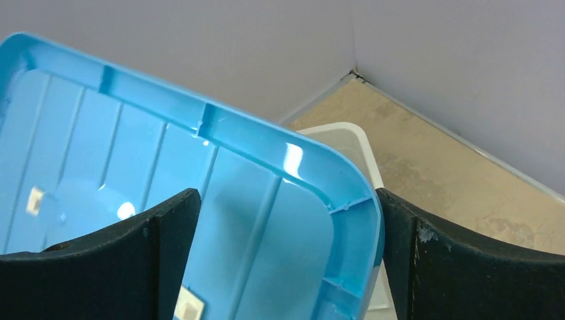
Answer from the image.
[INFO] TCP lateral offset to the white bin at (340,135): 0.09 m right.
[INFO] the blue lid sideways distance from gripper: 0.11 m left.
[INFO] axial distance tip to the blue lid: 0.05 m.
